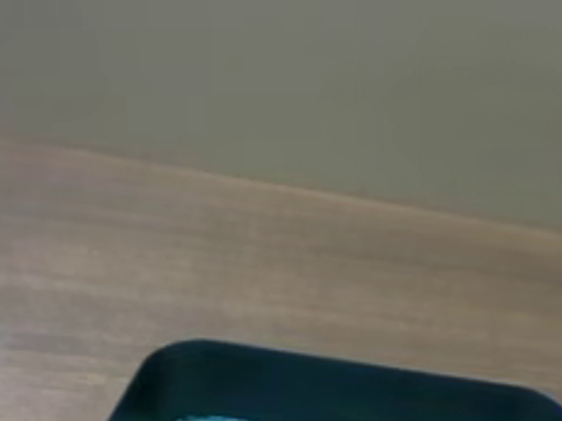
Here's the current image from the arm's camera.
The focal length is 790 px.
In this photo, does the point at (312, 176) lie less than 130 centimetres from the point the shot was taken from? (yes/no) yes
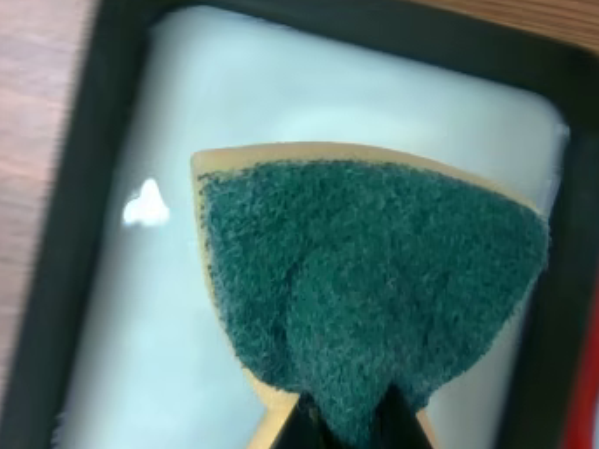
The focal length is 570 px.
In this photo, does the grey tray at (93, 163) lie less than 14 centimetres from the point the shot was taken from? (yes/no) no
